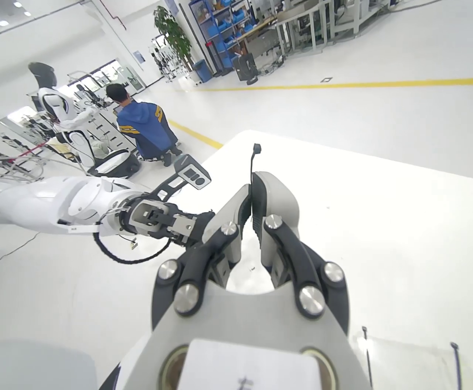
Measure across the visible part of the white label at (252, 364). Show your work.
Real size ≈ 3.6 cm
Endpoints: (184, 364), (317, 364)
Apparent size = 317 - 184 = 133 px
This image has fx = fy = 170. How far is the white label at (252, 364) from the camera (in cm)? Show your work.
Distance = focal length * real size / apparent size = 170 * 3.6 / 133 = 4.6 cm
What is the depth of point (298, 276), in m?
0.063
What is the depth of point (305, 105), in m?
2.030
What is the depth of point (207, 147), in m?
2.283
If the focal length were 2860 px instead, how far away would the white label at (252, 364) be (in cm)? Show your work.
Distance = focal length * real size / apparent size = 2860 * 3.6 / 133 = 77.4 cm
